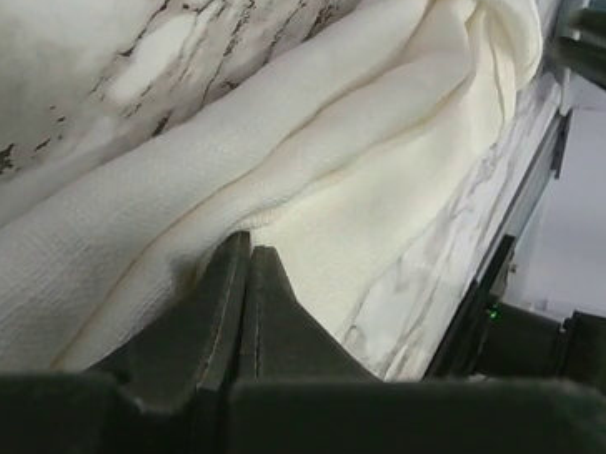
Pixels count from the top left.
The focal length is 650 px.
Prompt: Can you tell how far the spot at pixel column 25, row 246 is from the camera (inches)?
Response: 3.8 in.

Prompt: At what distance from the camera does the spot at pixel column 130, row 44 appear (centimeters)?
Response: 10.8 cm.

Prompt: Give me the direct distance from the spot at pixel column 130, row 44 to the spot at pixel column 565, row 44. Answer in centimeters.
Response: 11.7 cm.

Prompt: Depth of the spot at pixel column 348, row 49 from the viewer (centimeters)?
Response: 15.9 cm.

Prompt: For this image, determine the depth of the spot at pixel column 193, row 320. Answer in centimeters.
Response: 9.7 cm.

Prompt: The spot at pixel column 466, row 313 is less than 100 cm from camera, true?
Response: Yep.

